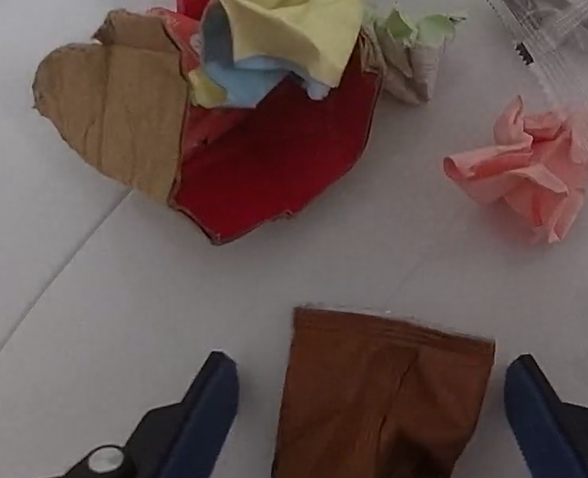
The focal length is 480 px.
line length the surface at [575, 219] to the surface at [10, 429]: 7 in
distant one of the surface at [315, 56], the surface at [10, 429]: the surface at [10, 429]
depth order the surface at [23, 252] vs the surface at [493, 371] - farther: the surface at [23, 252]
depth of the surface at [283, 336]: 5 in
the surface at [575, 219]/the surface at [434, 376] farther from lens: the surface at [575, 219]
